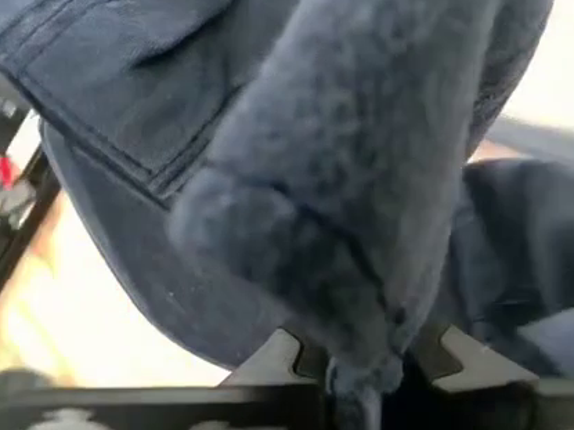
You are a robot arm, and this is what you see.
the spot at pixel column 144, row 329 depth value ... 49 cm
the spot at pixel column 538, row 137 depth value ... 32 cm
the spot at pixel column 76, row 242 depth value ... 59 cm
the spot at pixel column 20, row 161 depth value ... 68 cm
